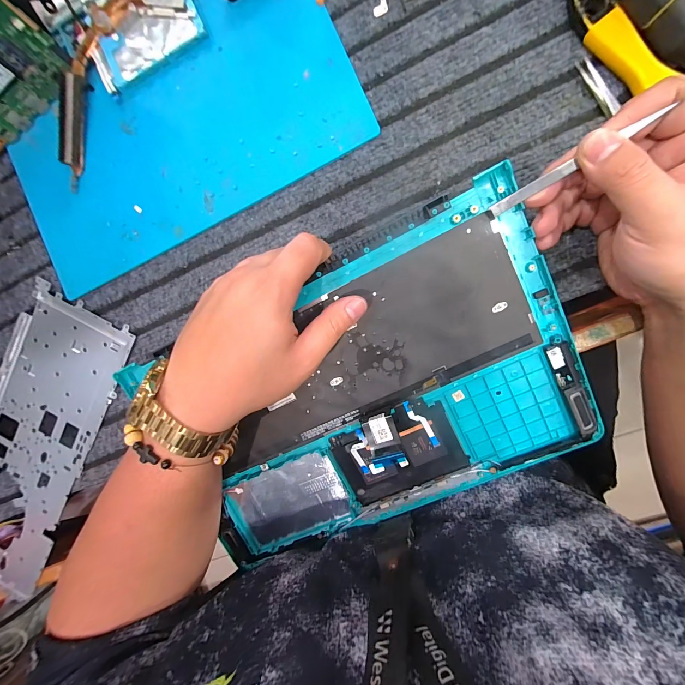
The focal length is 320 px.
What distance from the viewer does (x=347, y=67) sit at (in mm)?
273

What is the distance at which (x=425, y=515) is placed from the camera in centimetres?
27.7

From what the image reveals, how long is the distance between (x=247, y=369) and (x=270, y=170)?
19.6 centimetres

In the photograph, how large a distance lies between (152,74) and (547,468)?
54.5 cm

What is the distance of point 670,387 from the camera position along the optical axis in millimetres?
229

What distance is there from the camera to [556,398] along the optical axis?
0.257 meters

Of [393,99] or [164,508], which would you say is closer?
[164,508]

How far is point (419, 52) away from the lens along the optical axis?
26.5 cm

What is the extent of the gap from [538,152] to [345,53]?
18.3cm

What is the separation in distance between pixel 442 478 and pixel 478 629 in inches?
4.02

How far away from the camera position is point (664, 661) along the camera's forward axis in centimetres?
15.4

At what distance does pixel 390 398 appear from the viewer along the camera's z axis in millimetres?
265

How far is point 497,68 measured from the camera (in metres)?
0.255

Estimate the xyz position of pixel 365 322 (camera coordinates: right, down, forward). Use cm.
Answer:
(1.9, -1.6, 25.3)

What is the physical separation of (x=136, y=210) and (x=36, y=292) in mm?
144

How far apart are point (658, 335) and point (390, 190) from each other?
0.229m

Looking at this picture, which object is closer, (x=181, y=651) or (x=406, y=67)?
(x=181, y=651)

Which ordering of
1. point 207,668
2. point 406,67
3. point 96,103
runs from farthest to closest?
point 96,103 > point 406,67 > point 207,668

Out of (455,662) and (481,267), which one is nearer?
(455,662)

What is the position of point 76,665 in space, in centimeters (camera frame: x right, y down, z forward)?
(-18.2, 22.1, 21.6)

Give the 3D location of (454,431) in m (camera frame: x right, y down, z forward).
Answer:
(0.095, 0.076, 0.269)

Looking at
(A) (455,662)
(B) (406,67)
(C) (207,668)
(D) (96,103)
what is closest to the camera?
(A) (455,662)

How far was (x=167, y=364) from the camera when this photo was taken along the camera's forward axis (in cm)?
20.8
